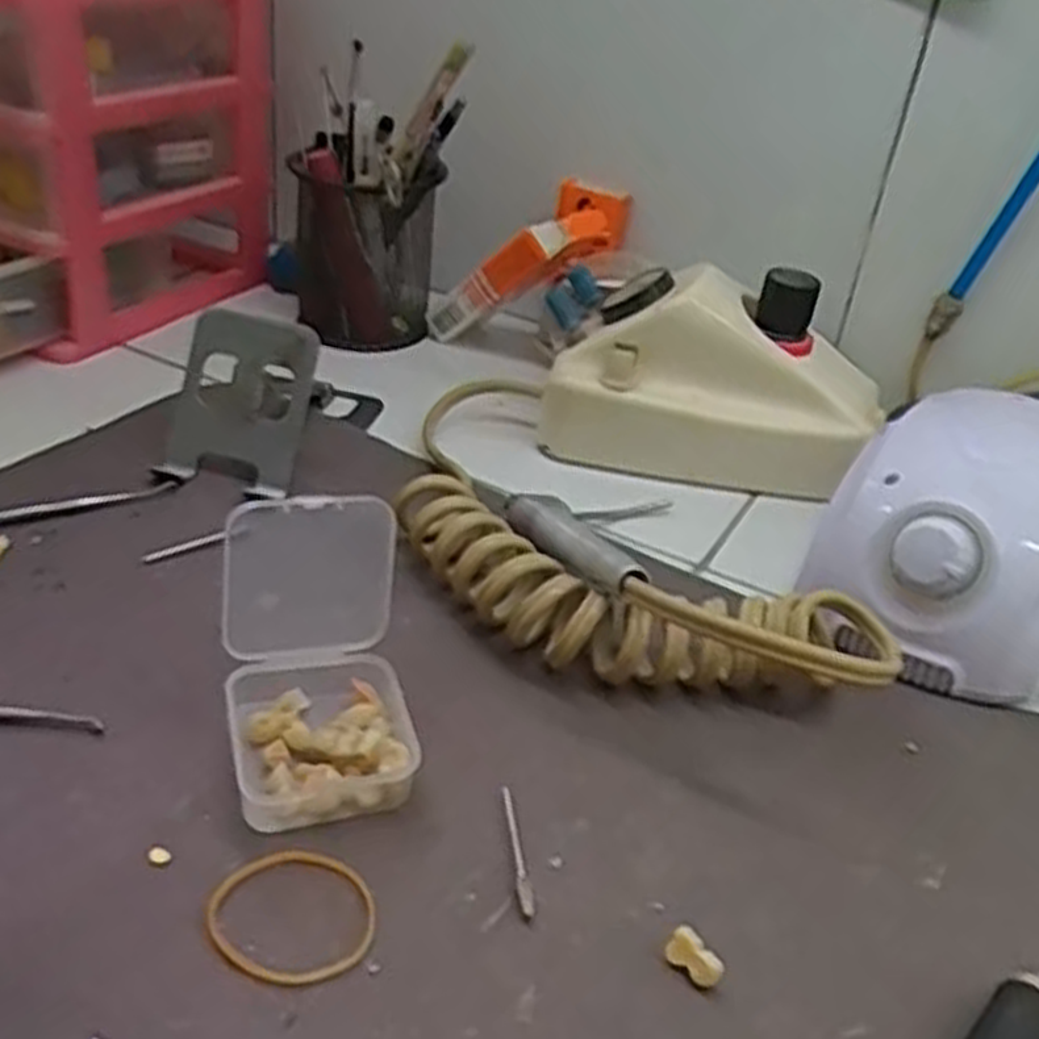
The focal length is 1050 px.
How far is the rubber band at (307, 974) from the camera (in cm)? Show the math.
Edge pixels: (204, 917), (376, 917)
Physical size: about 4.8 cm
Size in the image = 376 - 204 = 172 px
Depth = focal length * physical size / size in the image = 1050 * 4.8 / 172 = 29.3 cm
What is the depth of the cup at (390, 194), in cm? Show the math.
Edge pixels: (455, 41), (403, 346)
Physical size: about 17.7 cm
Size in the image = sqrt((455 - 403)^2 + (346 - 41)^2) = 309 px
Depth = focal length * physical size / size in the image = 1050 * 17.7 / 309 = 60.1 cm
